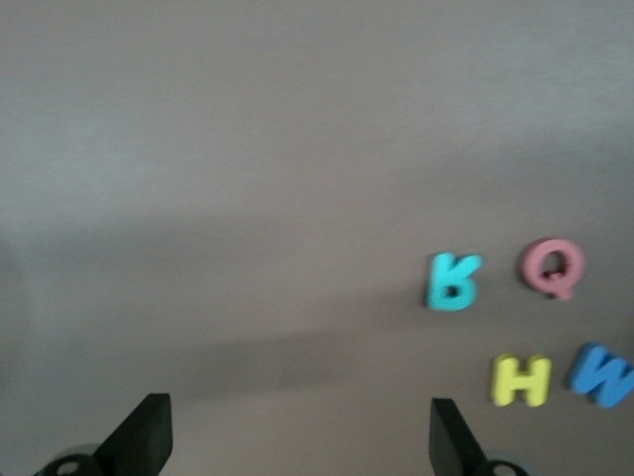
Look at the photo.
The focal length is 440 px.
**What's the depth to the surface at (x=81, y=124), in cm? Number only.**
25.7

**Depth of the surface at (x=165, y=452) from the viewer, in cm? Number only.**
14.4

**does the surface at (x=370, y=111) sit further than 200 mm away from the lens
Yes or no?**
Yes

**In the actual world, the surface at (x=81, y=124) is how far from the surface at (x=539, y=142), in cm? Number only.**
26.2

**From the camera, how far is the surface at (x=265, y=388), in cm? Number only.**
27.8

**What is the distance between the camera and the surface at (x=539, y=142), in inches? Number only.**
9.7

